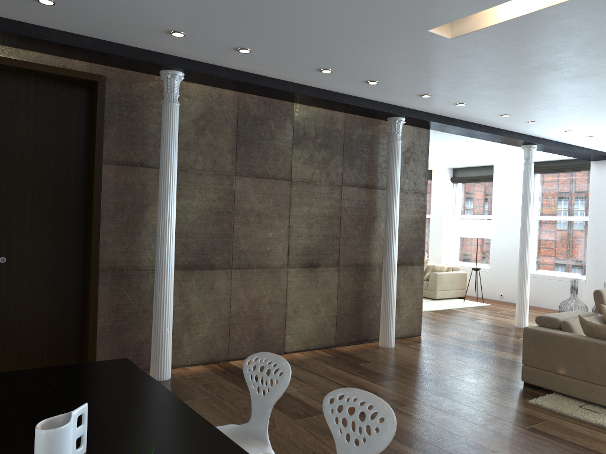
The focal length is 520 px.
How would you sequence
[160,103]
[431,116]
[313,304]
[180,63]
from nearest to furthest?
[180,63] < [160,103] < [313,304] < [431,116]

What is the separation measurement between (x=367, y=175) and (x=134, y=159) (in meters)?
2.97

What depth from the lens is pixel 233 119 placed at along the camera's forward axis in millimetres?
5594

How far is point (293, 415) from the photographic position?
4.16 m

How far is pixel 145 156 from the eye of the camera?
5.07 m

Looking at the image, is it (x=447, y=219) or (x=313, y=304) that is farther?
(x=447, y=219)

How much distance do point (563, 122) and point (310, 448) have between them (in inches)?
222

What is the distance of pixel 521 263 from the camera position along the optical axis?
831cm

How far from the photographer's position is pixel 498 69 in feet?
15.7

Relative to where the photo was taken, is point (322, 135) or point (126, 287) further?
point (322, 135)

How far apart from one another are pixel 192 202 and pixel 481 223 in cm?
690

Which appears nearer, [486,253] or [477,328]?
[477,328]

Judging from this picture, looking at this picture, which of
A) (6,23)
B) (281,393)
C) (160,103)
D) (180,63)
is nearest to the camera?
(281,393)

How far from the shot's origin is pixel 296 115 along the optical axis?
19.9 ft

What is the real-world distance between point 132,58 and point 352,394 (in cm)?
360

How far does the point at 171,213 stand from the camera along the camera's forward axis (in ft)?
16.1

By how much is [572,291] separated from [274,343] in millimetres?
6073

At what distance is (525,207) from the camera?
326 inches

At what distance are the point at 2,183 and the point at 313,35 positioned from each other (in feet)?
9.76

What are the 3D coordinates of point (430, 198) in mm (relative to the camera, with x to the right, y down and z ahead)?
(3276, -722, 13480)

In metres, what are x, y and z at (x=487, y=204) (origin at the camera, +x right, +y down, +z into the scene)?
(4.25, -0.51, 12.07)

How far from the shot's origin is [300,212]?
241 inches

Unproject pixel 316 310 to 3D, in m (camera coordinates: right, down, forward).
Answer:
(0.17, 1.01, 6.31)
